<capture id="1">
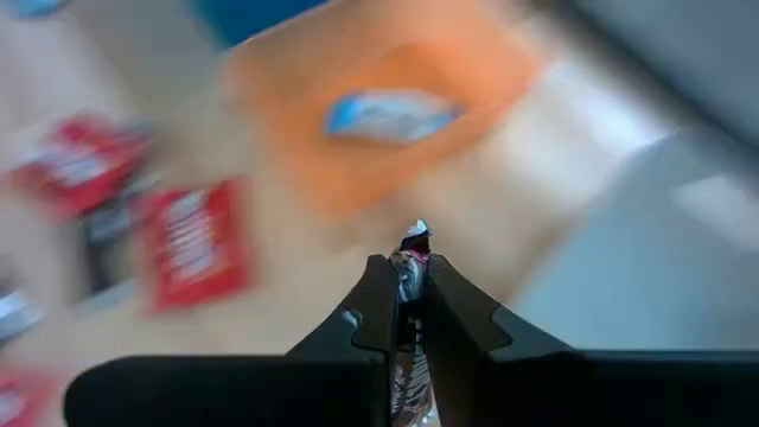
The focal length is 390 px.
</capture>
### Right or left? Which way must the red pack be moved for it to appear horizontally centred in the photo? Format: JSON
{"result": "right"}

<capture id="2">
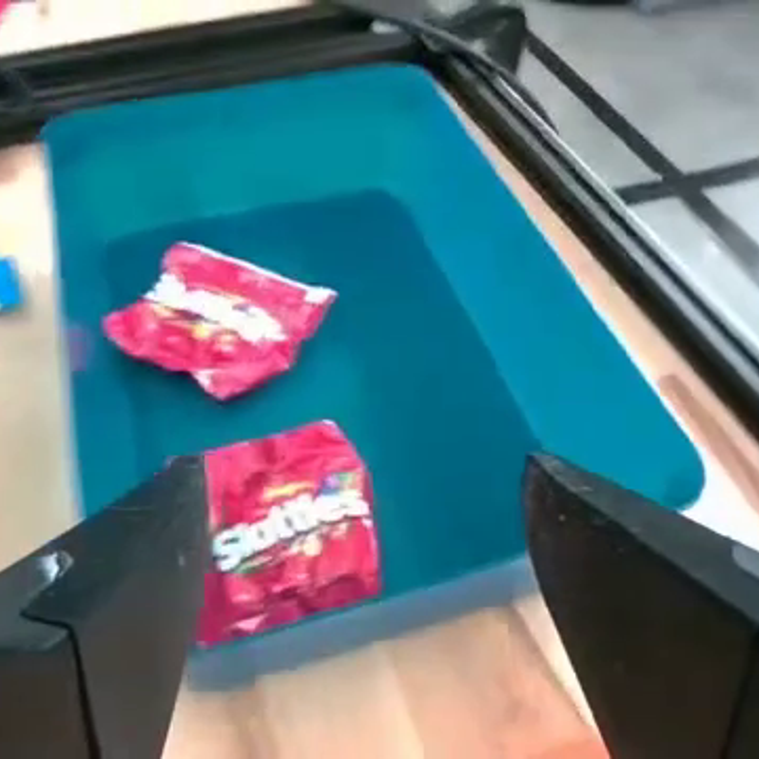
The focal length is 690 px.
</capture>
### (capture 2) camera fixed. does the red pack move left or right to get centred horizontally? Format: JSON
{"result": "right"}

